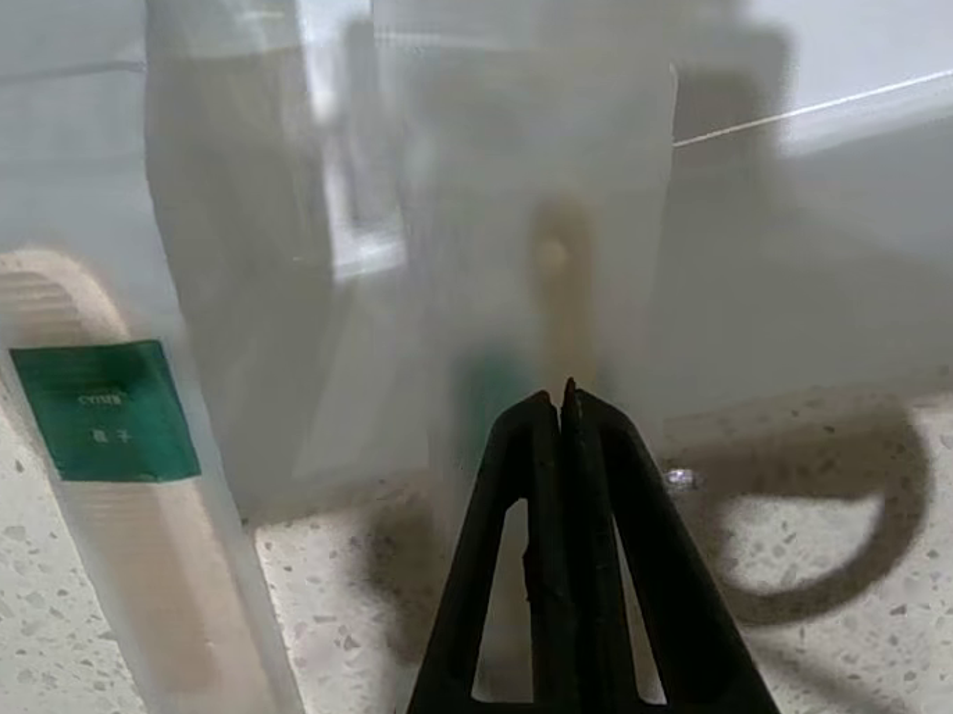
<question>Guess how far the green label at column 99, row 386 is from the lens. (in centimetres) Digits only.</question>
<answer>16.0</answer>
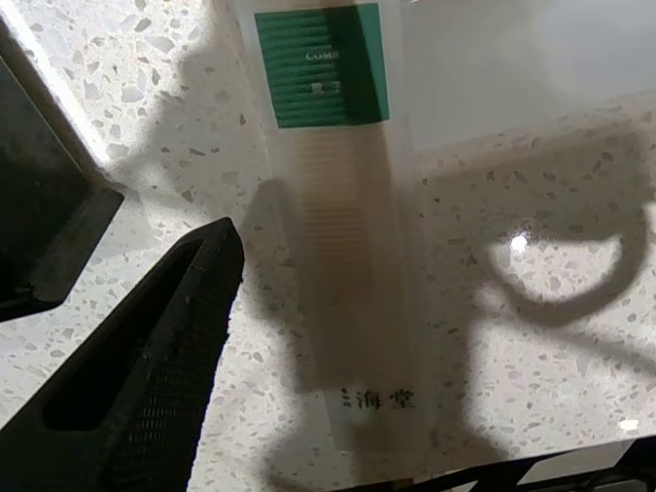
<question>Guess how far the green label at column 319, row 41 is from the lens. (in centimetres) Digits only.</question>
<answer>14.8</answer>
